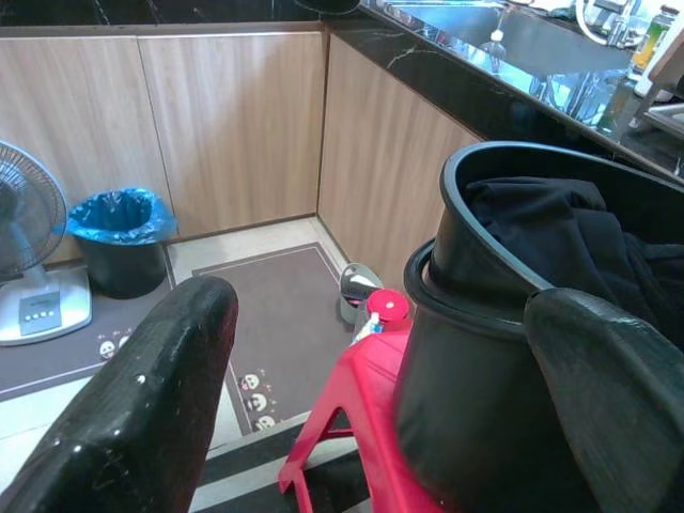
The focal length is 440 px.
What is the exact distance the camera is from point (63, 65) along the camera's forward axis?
100.7 cm

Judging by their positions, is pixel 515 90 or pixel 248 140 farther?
pixel 248 140

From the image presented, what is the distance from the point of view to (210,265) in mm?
1351

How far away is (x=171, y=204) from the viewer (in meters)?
1.33

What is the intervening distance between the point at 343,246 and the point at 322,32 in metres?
0.66

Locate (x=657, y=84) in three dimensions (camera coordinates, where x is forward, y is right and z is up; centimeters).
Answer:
(54.4, 40.2, 22.3)

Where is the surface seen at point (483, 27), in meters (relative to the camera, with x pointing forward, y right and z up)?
(1.143, 0.373, 0.623)

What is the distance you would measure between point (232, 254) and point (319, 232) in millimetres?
308

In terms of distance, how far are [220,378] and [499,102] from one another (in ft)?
2.39

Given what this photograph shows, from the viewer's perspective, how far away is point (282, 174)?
1.42 m

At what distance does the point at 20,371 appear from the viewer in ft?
3.40

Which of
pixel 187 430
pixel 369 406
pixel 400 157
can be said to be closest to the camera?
pixel 187 430

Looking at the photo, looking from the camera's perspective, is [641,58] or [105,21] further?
[105,21]

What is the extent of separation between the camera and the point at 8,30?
93.7 centimetres

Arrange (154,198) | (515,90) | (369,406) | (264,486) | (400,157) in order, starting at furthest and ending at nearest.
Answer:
(154,198)
(400,157)
(264,486)
(515,90)
(369,406)

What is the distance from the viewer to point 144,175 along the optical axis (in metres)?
1.24

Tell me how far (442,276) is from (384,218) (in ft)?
2.77

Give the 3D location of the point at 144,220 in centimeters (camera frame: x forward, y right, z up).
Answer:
(123.0, -58.0, 10.6)

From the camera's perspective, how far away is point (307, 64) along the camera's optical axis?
1.25 m

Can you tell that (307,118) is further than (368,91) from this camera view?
Yes

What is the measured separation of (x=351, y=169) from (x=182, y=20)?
58.3 centimetres

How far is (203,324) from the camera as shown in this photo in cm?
7.7

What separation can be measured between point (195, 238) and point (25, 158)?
1.873 ft
